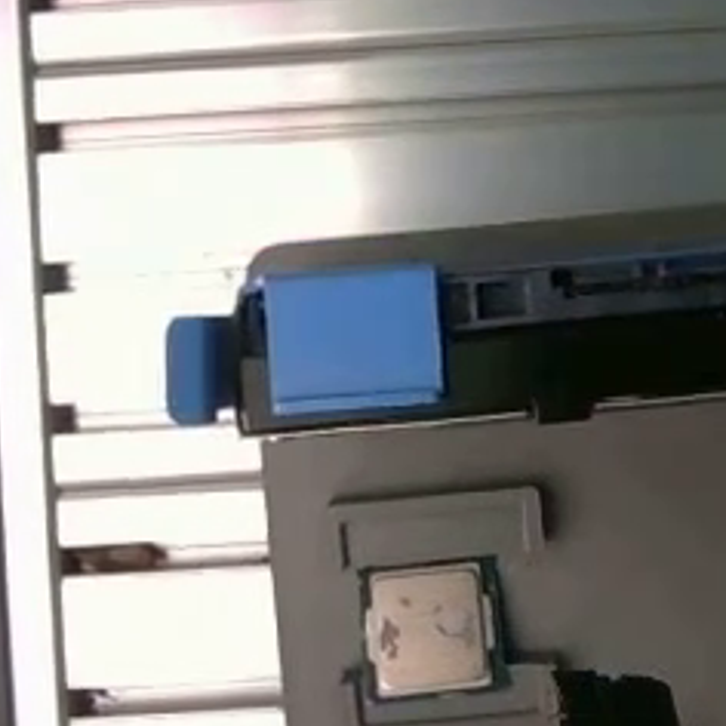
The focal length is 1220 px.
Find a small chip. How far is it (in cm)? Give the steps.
Location: (432, 616)
Edge pixels: (368, 636), (494, 624)
Apparent size = √((494 - 368)² + (636 - 624)²) = 127 px
Physical size ≈ 3.4 cm
Depth = focal length × physical size / apparent size = 1220 × 3.4 / 127 = 32.7 cm
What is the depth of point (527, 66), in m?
0.346
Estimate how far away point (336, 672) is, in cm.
33.3
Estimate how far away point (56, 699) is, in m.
0.340
